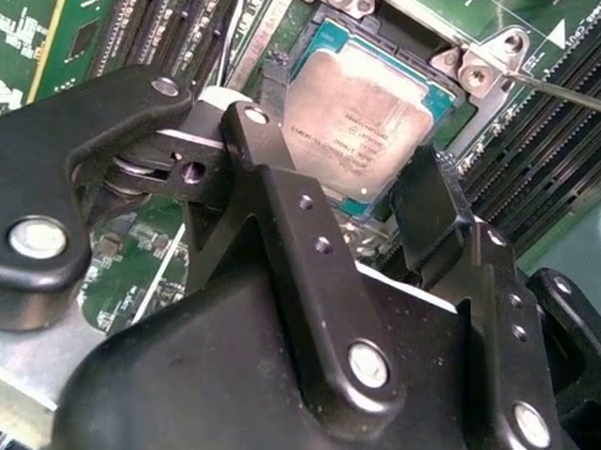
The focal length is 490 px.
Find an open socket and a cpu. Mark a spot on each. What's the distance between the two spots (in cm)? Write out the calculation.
Open socket: at (396, 17), depth ≈ 13.8 cm
Cpu: at (359, 111), depth ≈ 14.5 cm
Gap across the image ≈ 2.7 cm
Depth gap = 14.5 − 13.8 = 0.7 cm
Distance = √(gap across the image² + depth gap²) = √(2.7² + 0.7²) = 2.8 cm
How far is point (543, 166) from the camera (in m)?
0.159
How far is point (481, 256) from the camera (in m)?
0.108
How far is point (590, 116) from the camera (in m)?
0.151
